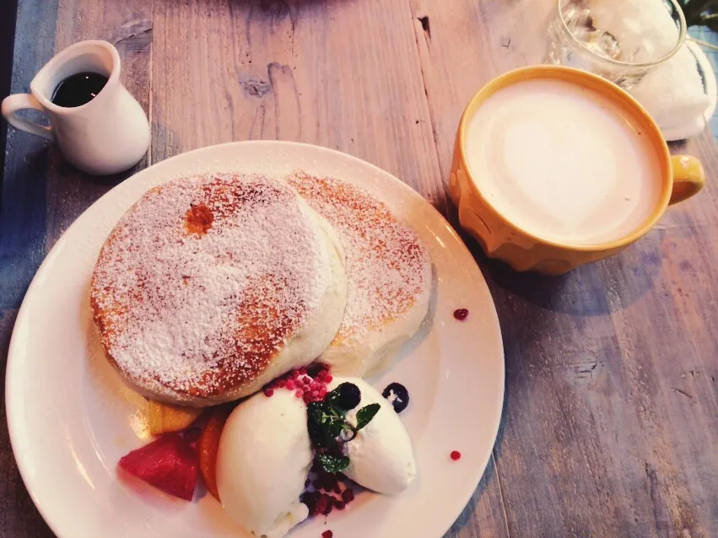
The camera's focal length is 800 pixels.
Along its longest axis, the dessert garnish seen at 337,424 measures 1.6 in.
Along its longest axis, the whipped cream dollop seen at 378,445 measures 2.2 in.
The estimated width of the golden-brown pancake seen at 218,288 is 4.8 in.
From the lens, the yellow coffee mug seen at 540,248 is about 15.5 in away.
